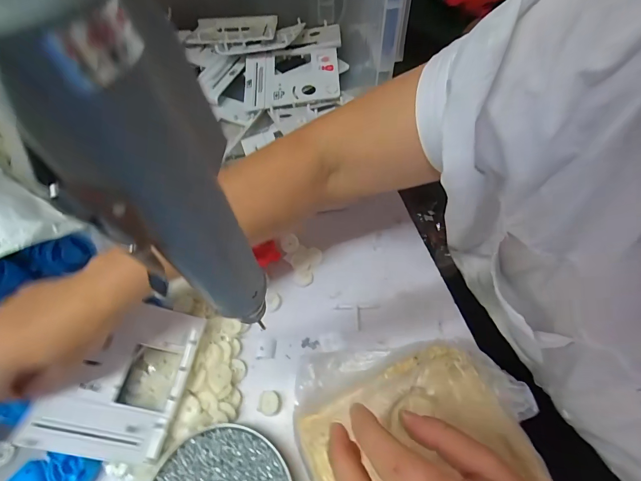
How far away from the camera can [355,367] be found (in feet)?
1.17

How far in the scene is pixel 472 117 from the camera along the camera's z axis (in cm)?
21.4

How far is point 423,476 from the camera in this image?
168 mm

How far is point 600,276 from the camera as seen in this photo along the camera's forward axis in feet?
0.79

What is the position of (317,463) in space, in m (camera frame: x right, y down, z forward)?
(-0.003, 0.201, 0.306)

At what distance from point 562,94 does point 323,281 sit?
0.28 meters

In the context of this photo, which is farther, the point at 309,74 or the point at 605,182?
the point at 309,74

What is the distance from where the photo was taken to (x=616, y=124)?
0.19 meters

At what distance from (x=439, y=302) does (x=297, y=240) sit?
184 mm

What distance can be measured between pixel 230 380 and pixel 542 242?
0.32 m

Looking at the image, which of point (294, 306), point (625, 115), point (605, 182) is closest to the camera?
point (625, 115)

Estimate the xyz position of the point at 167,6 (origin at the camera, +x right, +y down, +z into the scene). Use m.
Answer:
(-0.268, -0.411, 0.594)

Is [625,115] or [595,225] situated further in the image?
[595,225]

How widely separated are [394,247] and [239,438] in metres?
0.27

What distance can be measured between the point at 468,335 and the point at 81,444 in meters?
0.39

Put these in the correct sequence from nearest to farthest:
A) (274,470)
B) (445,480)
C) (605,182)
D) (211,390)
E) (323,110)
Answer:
(445,480) < (605,182) < (274,470) < (211,390) < (323,110)

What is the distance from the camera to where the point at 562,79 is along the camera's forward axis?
191 mm

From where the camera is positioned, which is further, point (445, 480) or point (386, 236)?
point (386, 236)

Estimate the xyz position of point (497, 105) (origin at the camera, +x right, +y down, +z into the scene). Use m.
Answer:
(0.110, -0.084, 0.211)

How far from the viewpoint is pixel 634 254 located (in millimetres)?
215

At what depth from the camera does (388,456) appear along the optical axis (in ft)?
0.58

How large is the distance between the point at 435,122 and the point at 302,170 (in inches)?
4.44

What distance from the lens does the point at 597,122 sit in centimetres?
19.9
